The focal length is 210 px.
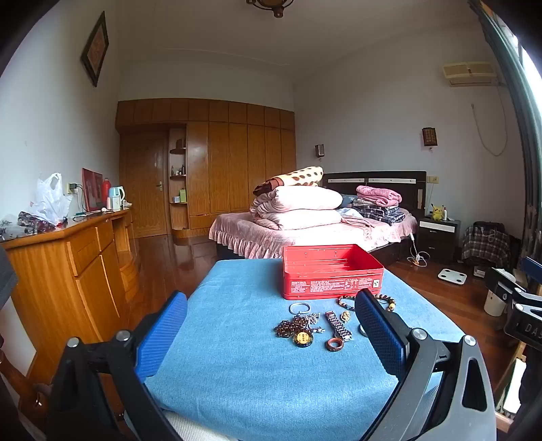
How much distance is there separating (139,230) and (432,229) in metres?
4.550

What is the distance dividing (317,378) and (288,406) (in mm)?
62

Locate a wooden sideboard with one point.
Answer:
[68,258]

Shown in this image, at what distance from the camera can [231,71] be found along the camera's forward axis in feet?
10.444

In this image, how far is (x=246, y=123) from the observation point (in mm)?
3576

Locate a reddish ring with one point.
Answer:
(334, 345)

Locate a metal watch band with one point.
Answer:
(338, 326)

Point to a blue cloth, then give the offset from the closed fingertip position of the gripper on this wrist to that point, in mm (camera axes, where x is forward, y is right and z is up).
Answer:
(237, 366), offset (127, -49, -166)

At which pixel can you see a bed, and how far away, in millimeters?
[305, 231], 1431 millimeters

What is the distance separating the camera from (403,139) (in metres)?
2.194

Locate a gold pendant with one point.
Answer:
(302,338)

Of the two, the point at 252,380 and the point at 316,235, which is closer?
the point at 252,380

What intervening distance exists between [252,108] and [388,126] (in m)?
2.542

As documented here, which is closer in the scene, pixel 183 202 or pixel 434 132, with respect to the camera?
pixel 434 132

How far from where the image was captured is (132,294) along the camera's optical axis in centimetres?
133.5

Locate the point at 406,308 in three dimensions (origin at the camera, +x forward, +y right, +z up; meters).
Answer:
(0.364, 0.297, -0.169)

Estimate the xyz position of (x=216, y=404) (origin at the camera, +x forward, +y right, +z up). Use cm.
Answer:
(18.5, -6.7, -21.5)

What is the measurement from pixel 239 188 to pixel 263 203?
7.392 feet

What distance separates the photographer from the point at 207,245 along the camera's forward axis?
10.106 feet

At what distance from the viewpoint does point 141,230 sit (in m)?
3.413

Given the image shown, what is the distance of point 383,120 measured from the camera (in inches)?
94.29

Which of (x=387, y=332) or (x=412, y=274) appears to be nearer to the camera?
(x=387, y=332)

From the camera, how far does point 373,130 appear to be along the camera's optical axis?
2584 mm
